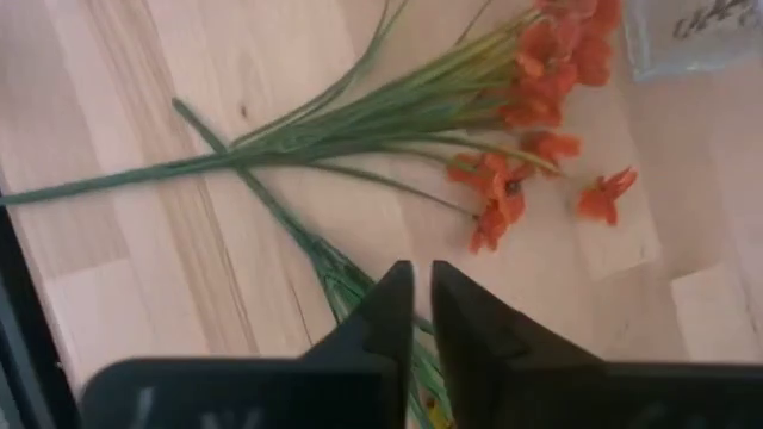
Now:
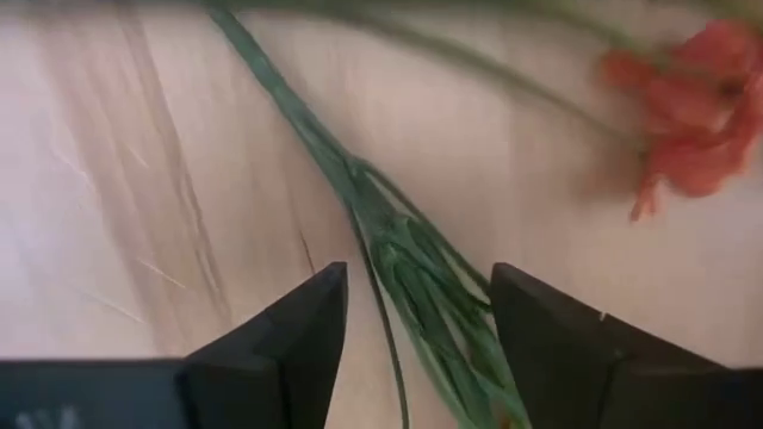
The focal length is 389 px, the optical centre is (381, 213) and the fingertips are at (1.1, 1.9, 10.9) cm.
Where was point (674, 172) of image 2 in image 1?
[488, 225]
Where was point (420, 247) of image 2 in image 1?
[352, 280]
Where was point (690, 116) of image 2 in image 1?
[493, 195]
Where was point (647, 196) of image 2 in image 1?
[479, 238]
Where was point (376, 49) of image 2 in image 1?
[321, 179]
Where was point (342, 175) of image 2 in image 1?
[307, 245]
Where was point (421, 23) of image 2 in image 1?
[344, 164]
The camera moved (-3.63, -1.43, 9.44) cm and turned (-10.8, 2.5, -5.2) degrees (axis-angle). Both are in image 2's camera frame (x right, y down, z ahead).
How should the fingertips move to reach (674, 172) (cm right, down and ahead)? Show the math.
In image 1: (488, 225)
Lens distortion: small
Corrected for the turn = (488, 225) rotated by (10.8, -2.5, 5.2) degrees = (473, 160)
Parallax in x = 473 - 674 = -201 px
Pixels from centre = 473 - 381 = 92 px
Depth = (focal length · move right - pixels from centre · move ahead) / parallax = (389 · (-3.63) - 92 · 9.44) / (-201) = (-1412.07 - 868.48) / (-201) = -2280.55 / (-201) = 11.3 cm
Right of the camera = (x - centre x) · depth / focal length = (674 - 381) · 11.3 / 389 = 8.5 cm
Down from the camera = (y - centre y) · depth / focal length = (172 - 213) · 11.3 / 389 = -1.2 cm
Offset = (right, down, depth) - fingertips = (8.5, -1.2, 11.3) - (1.1, 1.9, 10.9) = (7.4, -3.1, 0.4) cm
Between the fingers? no
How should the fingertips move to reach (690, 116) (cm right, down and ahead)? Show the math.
In image 1: (493, 195)
Lens distortion: small
Corrected for the turn = (493, 195) rotated by (10.8, -2.5, 5.2) degrees = (482, 130)
Parallax in x = 482 - 690 = -208 px
Pixels from centre = 482 - 381 = 101 px
Depth = (focal length · move right - pixels from centre · move ahead) / parallax = (389 · (-3.63) - 101 · 9.44) / (-208) = (-1412.07 - 953.44) / (-208) = -2365.51 / (-208) = 11.4 cm
Right of the camera ≈ 9.2 cm
Down from the camera ≈ -2.9 cm
Offset = (right, down, depth) - fingertips = (9.2, -2.9, 11.4) - (1.1, 1.9, 10.9) = (8.1, -4.8, 0.5) cm
Between the fingers? no
